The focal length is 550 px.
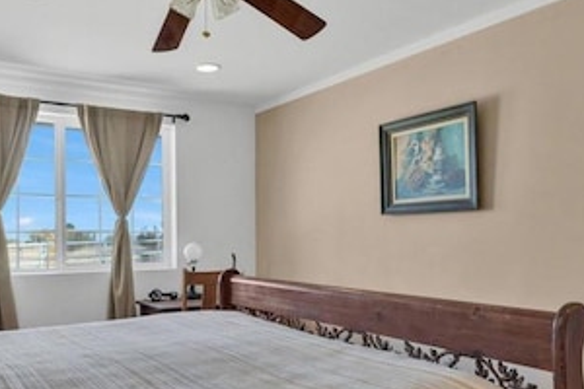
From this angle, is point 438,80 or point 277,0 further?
point 438,80

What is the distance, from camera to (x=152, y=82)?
4206 millimetres

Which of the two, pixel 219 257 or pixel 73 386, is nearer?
pixel 73 386

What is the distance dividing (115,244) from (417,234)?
7.17 ft

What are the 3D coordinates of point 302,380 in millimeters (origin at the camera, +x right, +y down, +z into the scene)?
(25, 521, 1492)

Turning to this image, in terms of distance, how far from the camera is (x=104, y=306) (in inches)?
158

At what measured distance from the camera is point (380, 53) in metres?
3.81

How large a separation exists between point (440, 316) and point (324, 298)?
23.1 inches

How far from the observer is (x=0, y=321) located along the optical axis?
136 inches

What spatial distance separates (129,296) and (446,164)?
2425 mm

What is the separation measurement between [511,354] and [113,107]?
3.43 m

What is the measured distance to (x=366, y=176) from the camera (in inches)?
154

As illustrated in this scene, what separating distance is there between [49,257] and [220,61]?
75.0 inches

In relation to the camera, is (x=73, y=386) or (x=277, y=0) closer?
(x=73, y=386)

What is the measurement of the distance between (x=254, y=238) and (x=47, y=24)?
2.56 metres

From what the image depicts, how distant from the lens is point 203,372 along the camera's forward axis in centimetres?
157

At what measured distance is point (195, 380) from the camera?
4.85 ft

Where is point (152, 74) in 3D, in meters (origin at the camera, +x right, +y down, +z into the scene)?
(-1.04, -0.86, 4.01)

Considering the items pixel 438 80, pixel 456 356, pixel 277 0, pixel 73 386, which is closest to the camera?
pixel 73 386

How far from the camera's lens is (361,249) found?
12.9ft

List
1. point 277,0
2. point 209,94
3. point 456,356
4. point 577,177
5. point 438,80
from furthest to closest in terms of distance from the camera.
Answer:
point 209,94
point 438,80
point 577,177
point 277,0
point 456,356

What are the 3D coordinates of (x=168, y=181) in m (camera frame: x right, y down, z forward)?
(-1.06, -0.10, 4.55)

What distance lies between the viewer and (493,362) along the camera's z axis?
177 cm
